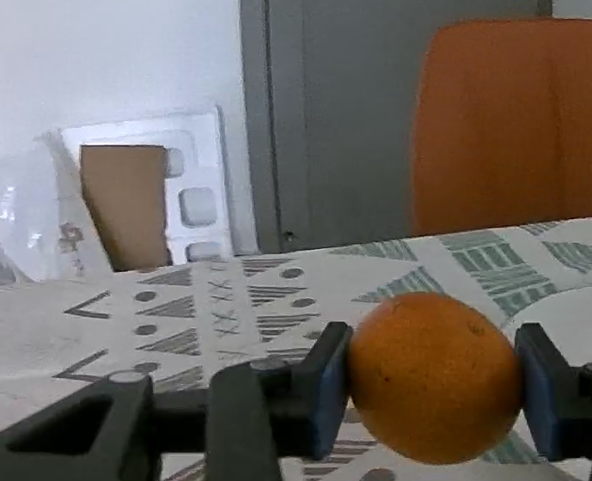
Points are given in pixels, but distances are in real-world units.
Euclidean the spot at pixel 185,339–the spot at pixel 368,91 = 1.400 metres
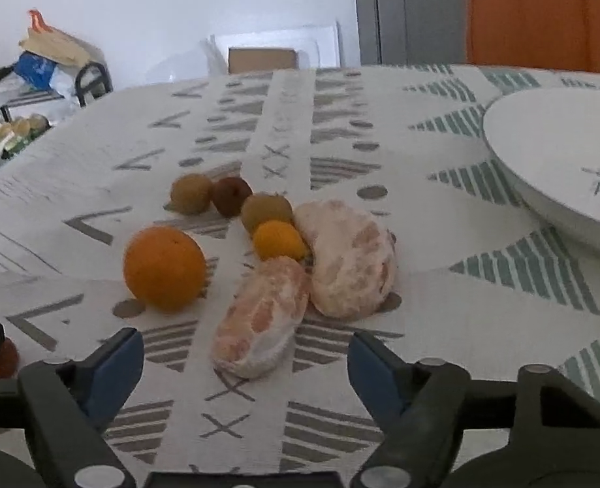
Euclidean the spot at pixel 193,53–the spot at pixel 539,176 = 1.537 metres
